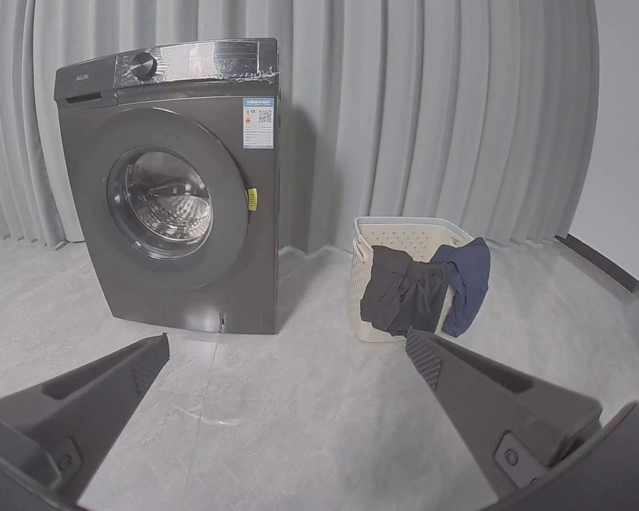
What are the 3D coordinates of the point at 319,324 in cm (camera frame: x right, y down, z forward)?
(0.5, 24.6, 90.4)

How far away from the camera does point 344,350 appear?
815 millimetres

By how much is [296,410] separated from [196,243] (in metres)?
0.509

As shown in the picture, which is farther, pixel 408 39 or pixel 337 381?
pixel 408 39

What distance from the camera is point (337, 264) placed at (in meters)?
1.243

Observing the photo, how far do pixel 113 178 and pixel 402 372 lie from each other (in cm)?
98.1

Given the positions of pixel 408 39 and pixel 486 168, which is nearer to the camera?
pixel 408 39

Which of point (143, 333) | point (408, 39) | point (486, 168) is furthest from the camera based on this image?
point (486, 168)

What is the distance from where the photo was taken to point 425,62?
0.938 meters

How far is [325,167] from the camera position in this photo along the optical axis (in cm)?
109.1

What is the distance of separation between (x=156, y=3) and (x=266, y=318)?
1.333 meters

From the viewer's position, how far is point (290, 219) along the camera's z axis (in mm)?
1234

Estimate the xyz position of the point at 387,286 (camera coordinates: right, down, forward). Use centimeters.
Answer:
(16.7, 7.8, 63.5)

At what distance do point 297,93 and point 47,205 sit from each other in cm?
145.6

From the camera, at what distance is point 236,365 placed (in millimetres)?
717

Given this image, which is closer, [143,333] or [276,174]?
[276,174]

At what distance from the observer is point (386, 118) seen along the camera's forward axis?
104.3 cm

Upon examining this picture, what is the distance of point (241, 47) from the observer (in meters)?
0.387

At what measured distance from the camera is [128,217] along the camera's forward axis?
591 mm

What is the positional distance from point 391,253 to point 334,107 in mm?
722

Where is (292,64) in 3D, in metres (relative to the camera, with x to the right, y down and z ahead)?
(-0.091, -0.793, 0.871)

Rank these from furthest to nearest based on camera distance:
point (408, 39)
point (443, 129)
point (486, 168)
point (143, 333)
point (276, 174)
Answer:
point (486, 168) > point (443, 129) > point (408, 39) > point (143, 333) > point (276, 174)

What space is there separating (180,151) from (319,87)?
0.676 m
